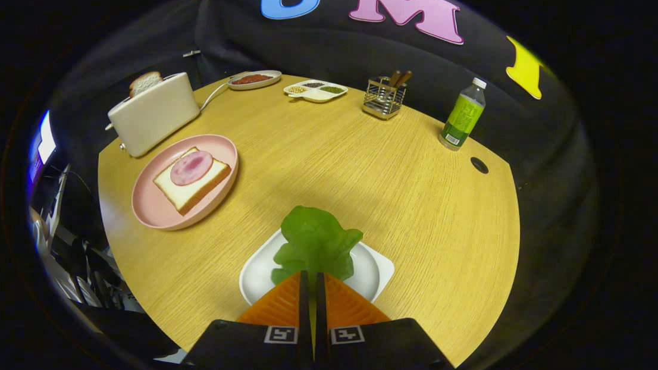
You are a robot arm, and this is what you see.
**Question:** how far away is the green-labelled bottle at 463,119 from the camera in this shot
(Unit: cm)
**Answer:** 32.9

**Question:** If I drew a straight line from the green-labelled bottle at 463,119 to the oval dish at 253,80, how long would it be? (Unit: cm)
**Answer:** 64.5

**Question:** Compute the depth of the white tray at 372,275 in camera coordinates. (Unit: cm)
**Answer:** 19.1

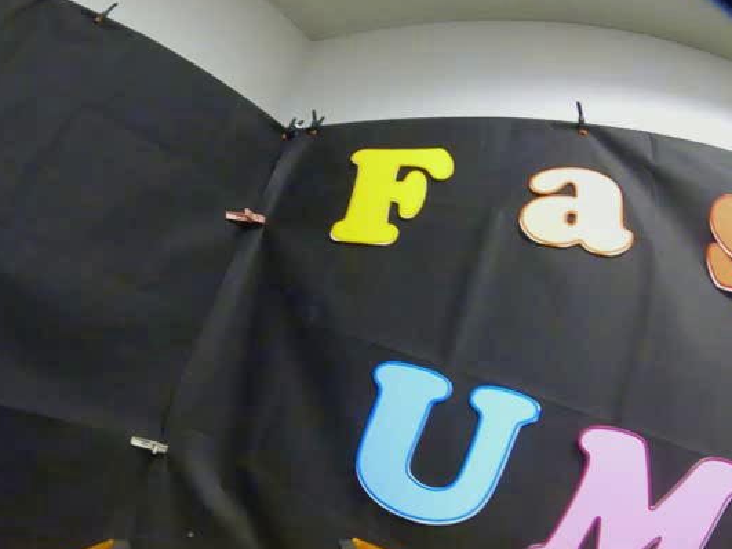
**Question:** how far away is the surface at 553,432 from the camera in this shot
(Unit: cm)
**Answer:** 67.8

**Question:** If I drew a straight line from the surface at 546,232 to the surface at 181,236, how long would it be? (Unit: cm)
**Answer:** 83.5

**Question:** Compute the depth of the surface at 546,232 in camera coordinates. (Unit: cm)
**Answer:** 87.2

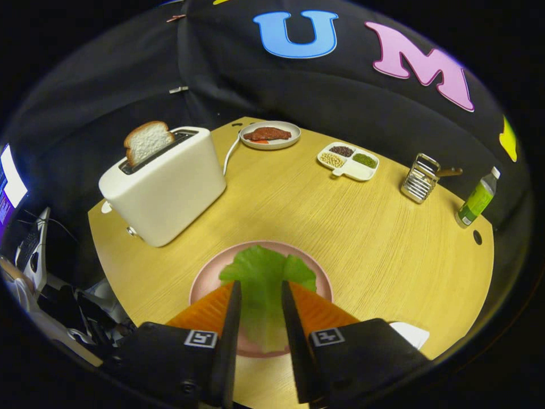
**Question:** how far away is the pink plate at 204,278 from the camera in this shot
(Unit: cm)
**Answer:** 23.7

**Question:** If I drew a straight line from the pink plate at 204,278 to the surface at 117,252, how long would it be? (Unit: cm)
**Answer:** 25.5

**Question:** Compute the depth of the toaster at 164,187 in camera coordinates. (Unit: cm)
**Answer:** 25.0

